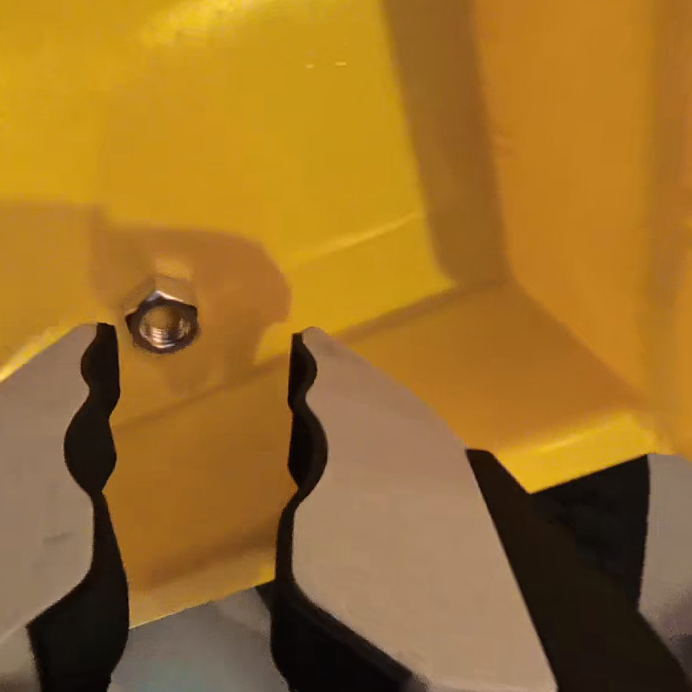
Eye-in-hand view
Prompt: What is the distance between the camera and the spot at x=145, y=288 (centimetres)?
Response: 14

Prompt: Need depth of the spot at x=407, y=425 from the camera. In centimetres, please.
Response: 10

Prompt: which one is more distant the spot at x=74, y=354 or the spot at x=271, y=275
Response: spot at x=271, y=275

